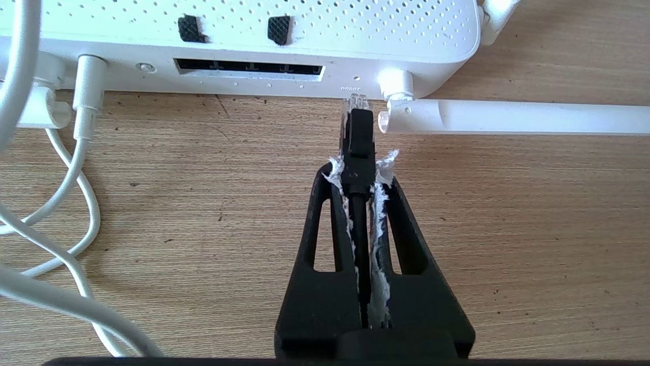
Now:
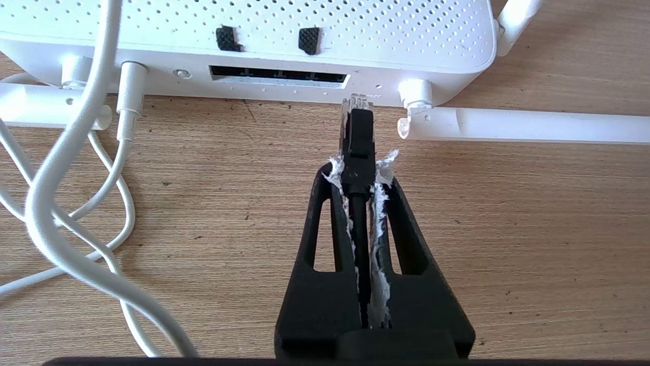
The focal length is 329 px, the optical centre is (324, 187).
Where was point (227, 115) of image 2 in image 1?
[199, 111]
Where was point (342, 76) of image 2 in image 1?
[318, 68]
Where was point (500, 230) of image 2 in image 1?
[487, 226]
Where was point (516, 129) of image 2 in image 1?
[502, 121]
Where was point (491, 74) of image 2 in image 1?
[477, 64]
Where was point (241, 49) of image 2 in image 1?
[206, 39]
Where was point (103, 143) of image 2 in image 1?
[65, 143]
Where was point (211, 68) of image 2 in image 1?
[177, 61]
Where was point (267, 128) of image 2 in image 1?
[241, 124]
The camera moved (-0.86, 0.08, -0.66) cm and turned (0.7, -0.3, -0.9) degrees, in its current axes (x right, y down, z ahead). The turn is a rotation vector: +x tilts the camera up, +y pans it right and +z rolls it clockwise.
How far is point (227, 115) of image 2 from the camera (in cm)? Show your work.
In image 1: (199, 111)
Lens distortion: small
Corrected for the turn = (199, 111) rotated by (-0.7, 0.3, 0.9) degrees = (202, 113)
Parallax in x = 202 − 227 = -25 px
Pixels from centre = 202 − 324 = -122 px
Depth = (focal length × move right − pixels from centre × move ahead) / parallax = (329 × (-0.86) − (-122) × (-0.66)) / (-25) = (-282.94 − 80.52) / (-25) = -363.46 / (-25) = 14.5 cm
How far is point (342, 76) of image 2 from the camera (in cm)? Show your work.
In image 1: (318, 68)
Lens distortion: small
Corrected for the turn = (318, 68) rotated by (-0.7, 0.3, 0.9) degrees = (322, 72)
Parallax in x = 322 − 342 = -20 px
Pixels from centre = 322 − 324 = -2 px
Depth = (focal length × move right − pixels from centre × move ahead) / parallax = (329 × (-0.86) − (-2) × (-0.66)) / (-20) = (-282.94 − 1.32) / (-20) = -284.26 / (-20) = 14.2 cm
